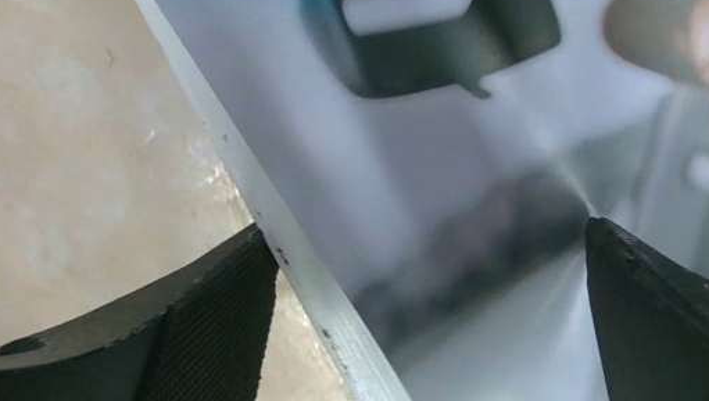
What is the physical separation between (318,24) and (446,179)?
4.7 cm

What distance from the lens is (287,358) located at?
17.8 centimetres

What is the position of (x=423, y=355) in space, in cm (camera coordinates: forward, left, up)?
(15.5, -1.8, -3.9)

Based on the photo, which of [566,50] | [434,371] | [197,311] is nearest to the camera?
[197,311]

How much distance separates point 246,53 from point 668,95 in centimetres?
10.1

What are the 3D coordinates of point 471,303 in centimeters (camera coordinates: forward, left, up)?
(15.0, -2.9, -2.6)

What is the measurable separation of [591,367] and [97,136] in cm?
14.0

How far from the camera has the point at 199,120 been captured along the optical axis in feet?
0.512

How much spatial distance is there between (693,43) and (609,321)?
0.069 m

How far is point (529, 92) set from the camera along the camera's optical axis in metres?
0.137

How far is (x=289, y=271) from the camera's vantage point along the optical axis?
0.161 meters

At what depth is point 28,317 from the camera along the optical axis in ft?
0.594

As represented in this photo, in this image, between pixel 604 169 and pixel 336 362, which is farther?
pixel 336 362

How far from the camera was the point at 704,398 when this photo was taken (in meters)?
0.079

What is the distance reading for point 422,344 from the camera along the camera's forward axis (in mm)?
154

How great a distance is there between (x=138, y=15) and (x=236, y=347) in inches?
3.27

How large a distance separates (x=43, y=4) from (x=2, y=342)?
0.315ft

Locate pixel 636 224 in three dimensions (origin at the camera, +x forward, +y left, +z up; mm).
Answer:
(143, -70, -6)

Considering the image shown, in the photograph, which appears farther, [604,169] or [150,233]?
[150,233]

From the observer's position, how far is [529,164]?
0.141 meters

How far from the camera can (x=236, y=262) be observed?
12.0 centimetres

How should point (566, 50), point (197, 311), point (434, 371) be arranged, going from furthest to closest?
point (434, 371) > point (566, 50) > point (197, 311)
